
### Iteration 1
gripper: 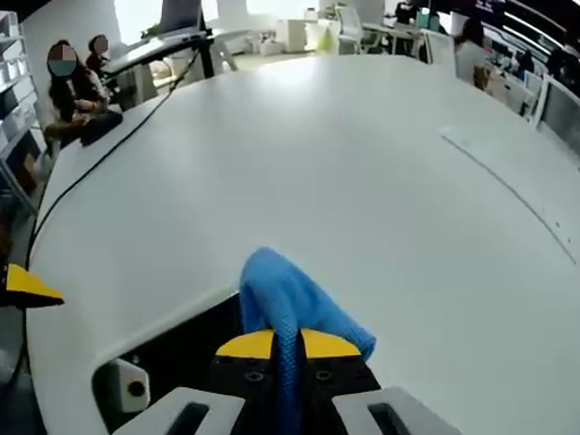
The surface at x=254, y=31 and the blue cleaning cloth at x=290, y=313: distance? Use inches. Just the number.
194.2
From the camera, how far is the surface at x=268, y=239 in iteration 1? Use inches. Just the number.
7.2

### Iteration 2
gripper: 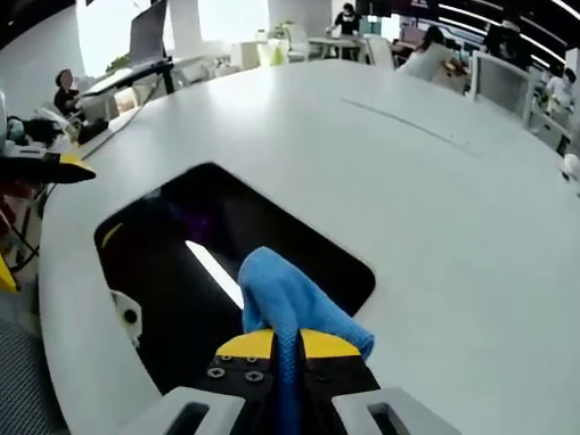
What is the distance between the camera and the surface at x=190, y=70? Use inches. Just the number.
148.9
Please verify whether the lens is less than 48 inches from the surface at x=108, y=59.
No.
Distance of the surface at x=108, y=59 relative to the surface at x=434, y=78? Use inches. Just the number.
178.9
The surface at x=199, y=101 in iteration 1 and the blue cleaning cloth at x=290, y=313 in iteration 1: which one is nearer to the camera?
blue cleaning cloth at x=290, y=313 in iteration 1
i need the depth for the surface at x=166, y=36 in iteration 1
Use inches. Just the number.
21.5
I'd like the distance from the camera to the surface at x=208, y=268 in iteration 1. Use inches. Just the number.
6.5
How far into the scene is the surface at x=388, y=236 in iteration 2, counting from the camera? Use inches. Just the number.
7.4
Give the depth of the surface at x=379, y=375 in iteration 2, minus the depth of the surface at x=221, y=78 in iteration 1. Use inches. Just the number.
-13.8
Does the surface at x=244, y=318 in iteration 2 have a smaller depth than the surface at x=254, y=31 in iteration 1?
Yes.
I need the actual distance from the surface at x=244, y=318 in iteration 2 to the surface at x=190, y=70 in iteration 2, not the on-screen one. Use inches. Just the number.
198.8
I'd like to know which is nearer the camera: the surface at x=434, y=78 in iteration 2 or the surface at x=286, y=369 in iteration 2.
surface at x=286, y=369 in iteration 2
